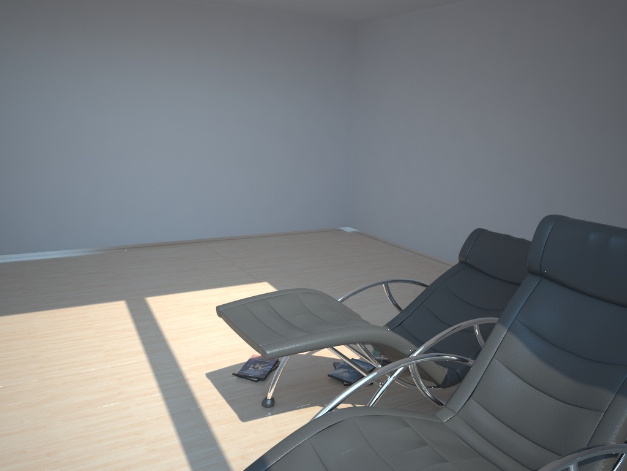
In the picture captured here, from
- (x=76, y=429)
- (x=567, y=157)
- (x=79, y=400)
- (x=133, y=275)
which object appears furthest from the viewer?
(x=133, y=275)

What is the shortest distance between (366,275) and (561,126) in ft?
7.85

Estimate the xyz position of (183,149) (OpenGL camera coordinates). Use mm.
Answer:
(-1615, 1060, -6741)

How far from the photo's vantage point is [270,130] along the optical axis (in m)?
7.27

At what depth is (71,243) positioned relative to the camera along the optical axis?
6.31 meters

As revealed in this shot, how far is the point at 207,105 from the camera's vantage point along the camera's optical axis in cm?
677

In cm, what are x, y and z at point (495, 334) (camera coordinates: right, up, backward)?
(82, -44, -244)

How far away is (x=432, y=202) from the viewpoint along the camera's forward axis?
657cm

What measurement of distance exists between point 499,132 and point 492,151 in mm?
211

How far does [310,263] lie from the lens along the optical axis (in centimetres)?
626

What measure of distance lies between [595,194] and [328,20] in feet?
14.1

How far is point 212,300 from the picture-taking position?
16.1 feet

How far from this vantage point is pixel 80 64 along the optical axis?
5.98m

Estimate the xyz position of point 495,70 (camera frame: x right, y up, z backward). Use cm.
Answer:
(188, 170, -561)

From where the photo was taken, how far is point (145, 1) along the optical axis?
243 inches

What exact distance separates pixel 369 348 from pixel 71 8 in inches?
189

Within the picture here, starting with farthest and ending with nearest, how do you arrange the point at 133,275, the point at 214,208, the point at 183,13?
the point at 214,208
the point at 183,13
the point at 133,275

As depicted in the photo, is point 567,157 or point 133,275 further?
point 133,275

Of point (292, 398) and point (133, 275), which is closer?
point (292, 398)

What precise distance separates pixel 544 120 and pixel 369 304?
241cm

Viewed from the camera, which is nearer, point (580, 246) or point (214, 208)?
point (580, 246)

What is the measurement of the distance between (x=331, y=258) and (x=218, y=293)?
181 centimetres

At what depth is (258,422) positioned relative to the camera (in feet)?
9.82
